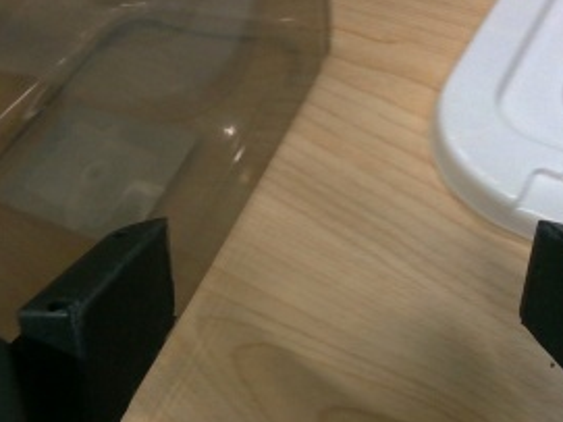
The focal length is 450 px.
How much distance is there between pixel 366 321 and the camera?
12.3cm

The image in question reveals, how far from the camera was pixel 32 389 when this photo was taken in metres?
0.062

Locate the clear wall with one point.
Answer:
[100, 132]

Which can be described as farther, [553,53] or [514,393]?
[553,53]

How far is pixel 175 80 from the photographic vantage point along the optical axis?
19.6cm

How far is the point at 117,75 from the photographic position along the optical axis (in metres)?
0.206

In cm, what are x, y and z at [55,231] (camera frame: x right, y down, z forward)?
(-8.0, 0.8, 16.4)

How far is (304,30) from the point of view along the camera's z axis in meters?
0.196

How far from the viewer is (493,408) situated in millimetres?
105

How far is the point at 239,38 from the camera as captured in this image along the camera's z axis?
0.203 m

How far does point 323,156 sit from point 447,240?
0.051 metres

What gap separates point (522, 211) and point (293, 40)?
0.393ft

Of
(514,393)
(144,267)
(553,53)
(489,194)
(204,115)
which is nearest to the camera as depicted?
(144,267)

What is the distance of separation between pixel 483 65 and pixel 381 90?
3.6cm

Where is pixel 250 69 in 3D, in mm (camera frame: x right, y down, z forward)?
(-13, -58, 190)

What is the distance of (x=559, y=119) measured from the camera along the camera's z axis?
135 millimetres

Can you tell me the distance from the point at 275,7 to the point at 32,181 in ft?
0.421

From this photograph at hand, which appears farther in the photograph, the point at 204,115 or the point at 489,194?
the point at 204,115
